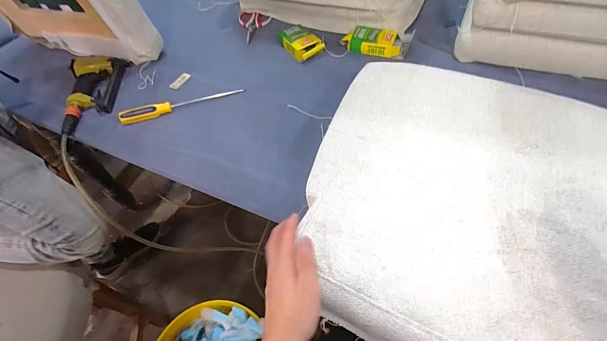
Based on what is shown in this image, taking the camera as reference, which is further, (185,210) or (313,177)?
(185,210)

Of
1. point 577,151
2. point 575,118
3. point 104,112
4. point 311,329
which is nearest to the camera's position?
point 311,329

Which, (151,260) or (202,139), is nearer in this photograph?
(202,139)

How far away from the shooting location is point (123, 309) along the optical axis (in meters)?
0.93

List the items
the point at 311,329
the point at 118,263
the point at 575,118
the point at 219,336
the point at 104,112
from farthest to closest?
the point at 118,263, the point at 219,336, the point at 104,112, the point at 575,118, the point at 311,329

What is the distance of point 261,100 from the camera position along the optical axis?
0.74 metres

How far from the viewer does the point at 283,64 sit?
824 mm

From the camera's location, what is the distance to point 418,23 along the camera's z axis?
884 millimetres

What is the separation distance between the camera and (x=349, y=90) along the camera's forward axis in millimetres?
620

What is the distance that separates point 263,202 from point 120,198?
3.497 feet

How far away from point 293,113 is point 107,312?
1112 mm

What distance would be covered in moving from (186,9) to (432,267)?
106.7cm

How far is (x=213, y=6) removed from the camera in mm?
1026

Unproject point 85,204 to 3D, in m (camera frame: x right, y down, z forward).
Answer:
(-0.490, 0.076, 0.700)

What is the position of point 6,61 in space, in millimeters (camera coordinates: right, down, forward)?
(-834, -306, 875)

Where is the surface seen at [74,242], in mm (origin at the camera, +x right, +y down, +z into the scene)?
(-508, 161, 691)

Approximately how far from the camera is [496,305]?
1.197 feet

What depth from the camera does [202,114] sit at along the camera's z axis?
0.73 m

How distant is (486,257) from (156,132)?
2.183 ft

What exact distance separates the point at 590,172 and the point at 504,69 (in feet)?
1.32

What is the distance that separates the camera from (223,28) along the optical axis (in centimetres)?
94.2

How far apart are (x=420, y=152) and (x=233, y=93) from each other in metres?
0.47
